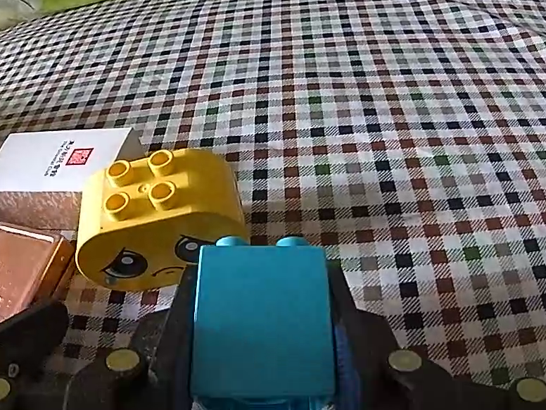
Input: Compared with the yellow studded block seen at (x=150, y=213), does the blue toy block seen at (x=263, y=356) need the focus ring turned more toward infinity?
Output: No.
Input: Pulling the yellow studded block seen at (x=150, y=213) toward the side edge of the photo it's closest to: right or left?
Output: Left.
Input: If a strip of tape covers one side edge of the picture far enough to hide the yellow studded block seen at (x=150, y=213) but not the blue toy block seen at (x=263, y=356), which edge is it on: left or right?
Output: Left.
